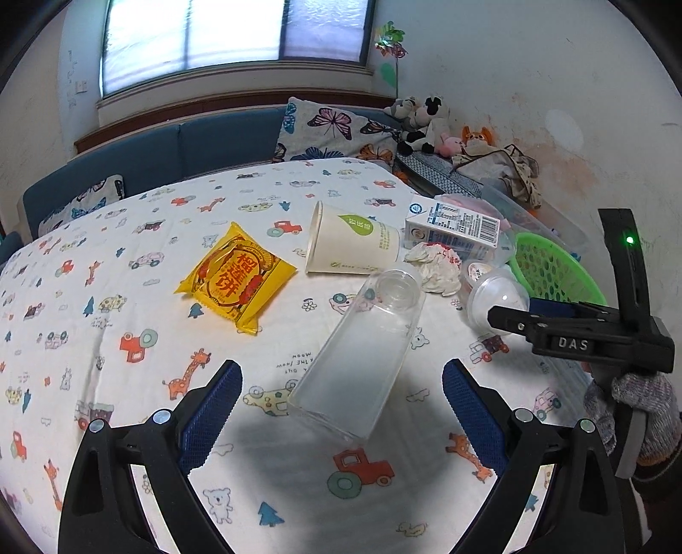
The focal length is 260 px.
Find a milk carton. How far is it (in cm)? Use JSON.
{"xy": [455, 228], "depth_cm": 25.6}
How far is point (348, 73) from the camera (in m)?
1.49
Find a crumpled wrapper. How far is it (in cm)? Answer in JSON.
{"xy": [434, 268], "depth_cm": 24.6}
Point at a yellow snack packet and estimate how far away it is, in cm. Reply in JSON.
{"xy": [235, 277], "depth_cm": 21.4}
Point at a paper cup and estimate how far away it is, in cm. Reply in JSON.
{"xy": [349, 245], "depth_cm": 23.2}
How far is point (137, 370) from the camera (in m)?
0.17
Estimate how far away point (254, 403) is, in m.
0.17
